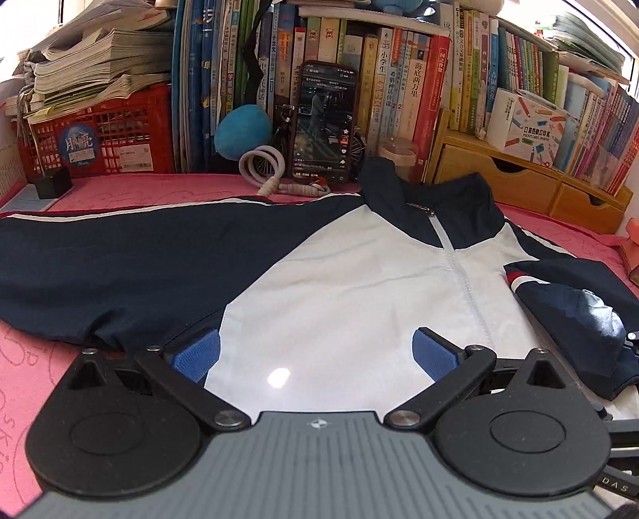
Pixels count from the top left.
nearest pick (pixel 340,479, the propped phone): Pixel 340,479.
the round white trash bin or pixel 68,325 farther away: Not in frame.
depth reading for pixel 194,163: 38 cm.
